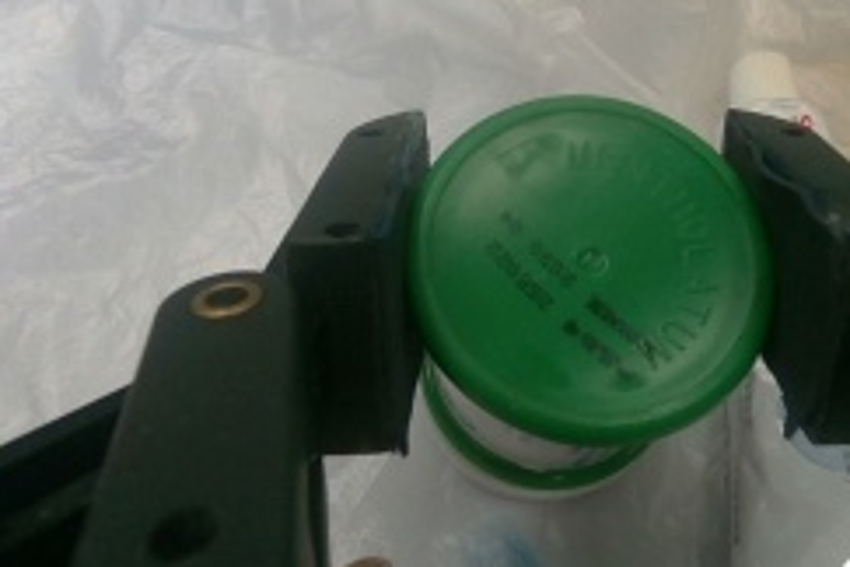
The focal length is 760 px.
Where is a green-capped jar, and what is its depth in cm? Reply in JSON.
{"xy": [589, 267], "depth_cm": 7.6}
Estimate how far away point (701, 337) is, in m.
0.073
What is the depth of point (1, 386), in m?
0.126
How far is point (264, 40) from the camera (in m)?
0.170
